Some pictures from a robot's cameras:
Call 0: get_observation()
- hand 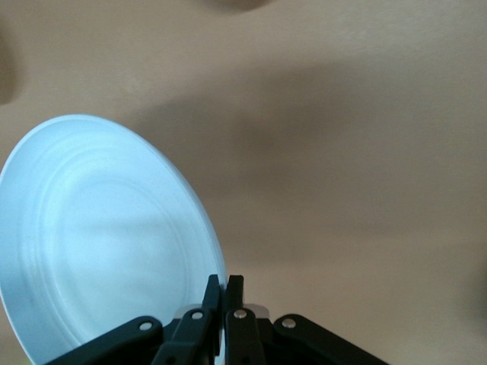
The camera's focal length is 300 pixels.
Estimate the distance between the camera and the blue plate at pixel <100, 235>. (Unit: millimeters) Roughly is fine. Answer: 219 mm
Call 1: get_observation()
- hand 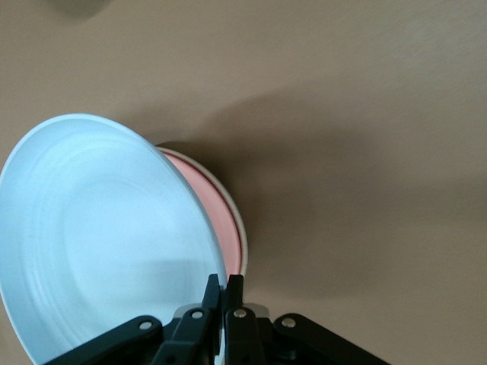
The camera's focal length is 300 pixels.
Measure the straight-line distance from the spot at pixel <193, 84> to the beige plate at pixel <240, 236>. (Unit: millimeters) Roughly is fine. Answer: 152 mm
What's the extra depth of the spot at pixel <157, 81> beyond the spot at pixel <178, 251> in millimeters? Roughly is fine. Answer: 106 mm
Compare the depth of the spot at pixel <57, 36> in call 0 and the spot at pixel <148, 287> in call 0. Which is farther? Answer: the spot at pixel <57, 36> in call 0
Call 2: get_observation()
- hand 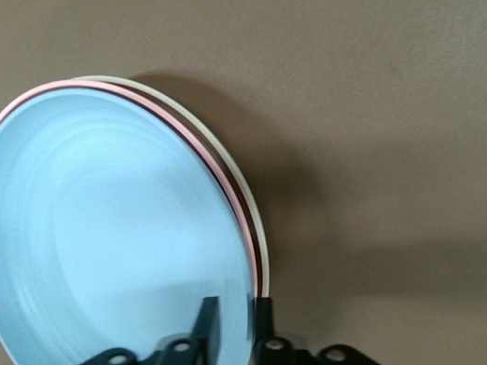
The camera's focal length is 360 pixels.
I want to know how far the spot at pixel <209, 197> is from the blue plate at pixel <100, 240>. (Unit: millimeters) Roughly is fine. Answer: 83 mm
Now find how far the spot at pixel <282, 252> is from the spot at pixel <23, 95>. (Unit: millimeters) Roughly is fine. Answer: 152 mm
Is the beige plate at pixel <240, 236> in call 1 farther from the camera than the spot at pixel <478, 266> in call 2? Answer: yes
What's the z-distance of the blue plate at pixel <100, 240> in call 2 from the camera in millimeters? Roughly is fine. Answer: 220 mm
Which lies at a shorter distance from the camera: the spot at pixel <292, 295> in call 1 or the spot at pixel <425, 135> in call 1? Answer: the spot at pixel <425, 135> in call 1
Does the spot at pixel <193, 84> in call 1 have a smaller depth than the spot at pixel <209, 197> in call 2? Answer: no
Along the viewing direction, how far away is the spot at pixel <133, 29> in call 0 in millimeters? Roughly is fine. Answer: 335 mm
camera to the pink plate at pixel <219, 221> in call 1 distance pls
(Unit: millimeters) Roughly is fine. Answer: 275 mm
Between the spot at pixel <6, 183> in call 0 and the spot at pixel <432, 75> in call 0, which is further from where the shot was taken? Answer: the spot at pixel <432, 75> in call 0
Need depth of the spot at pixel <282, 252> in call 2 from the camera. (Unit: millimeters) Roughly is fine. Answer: 193 mm
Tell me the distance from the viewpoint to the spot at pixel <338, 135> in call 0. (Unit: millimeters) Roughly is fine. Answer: 324 mm
